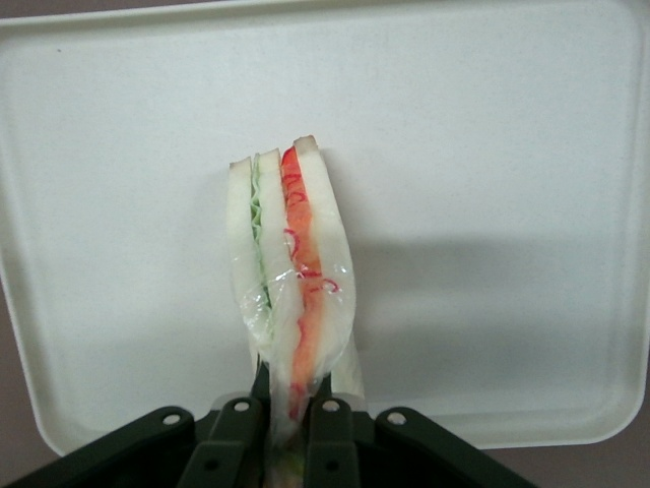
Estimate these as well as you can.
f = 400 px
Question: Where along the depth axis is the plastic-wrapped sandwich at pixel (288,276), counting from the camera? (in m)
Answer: The z-distance from the camera to the plastic-wrapped sandwich at pixel (288,276) is 0.157 m.

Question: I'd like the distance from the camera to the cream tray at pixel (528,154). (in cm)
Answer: From where the picture was taken, the cream tray at pixel (528,154) is about 22.3 cm away.

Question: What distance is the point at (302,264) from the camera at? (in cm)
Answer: From the viewpoint of this photo, the point at (302,264) is 15.9 cm away.

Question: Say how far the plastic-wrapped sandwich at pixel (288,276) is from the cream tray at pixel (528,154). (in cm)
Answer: The segment joining the plastic-wrapped sandwich at pixel (288,276) and the cream tray at pixel (528,154) has a length of 15.9 cm.

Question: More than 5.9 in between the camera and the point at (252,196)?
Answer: Yep.

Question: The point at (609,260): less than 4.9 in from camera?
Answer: Nope.

